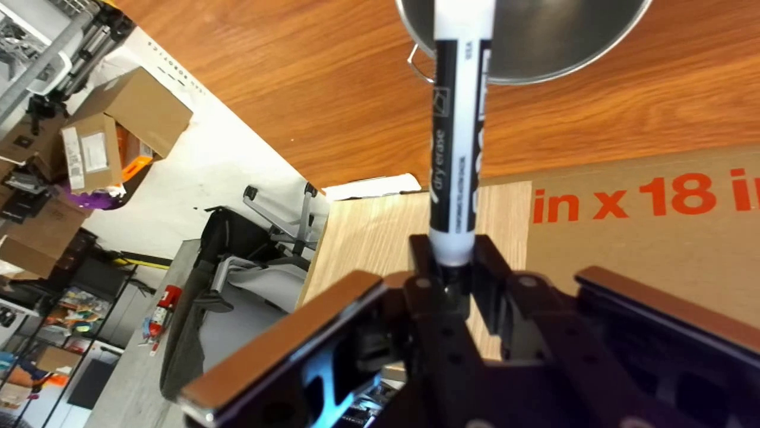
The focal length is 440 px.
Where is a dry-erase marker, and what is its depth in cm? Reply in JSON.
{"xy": [463, 30], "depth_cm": 12.4}
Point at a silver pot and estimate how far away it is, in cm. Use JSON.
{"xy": [553, 33], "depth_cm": 20.6}
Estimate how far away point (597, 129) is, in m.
0.302
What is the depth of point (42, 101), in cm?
160.5
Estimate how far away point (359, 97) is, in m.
0.340
